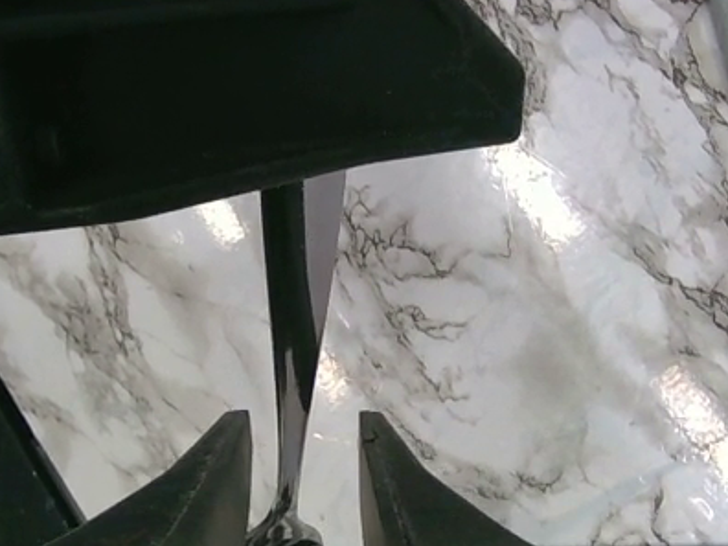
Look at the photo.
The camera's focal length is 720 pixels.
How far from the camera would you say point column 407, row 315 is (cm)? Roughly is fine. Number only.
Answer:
33
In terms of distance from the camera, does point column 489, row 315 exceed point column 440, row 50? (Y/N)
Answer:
Y
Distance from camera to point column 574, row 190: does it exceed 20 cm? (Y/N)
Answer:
Y
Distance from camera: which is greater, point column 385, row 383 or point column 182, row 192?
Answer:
point column 385, row 383
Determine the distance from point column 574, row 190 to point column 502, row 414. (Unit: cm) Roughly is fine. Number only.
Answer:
10
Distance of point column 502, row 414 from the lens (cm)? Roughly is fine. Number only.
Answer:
32
